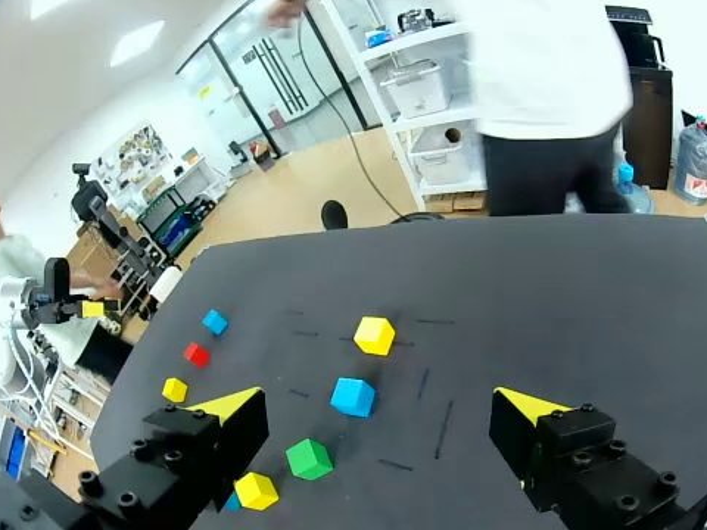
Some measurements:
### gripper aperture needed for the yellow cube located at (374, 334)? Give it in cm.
3.8 cm wide.

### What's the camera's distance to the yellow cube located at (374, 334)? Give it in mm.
Depth: 327 mm.

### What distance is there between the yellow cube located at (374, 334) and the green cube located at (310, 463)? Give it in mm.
My estimate is 149 mm.

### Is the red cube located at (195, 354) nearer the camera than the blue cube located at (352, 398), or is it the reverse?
It's the blue cube.

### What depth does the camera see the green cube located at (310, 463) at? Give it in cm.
The green cube located at (310, 463) sits about 24.8 cm away.

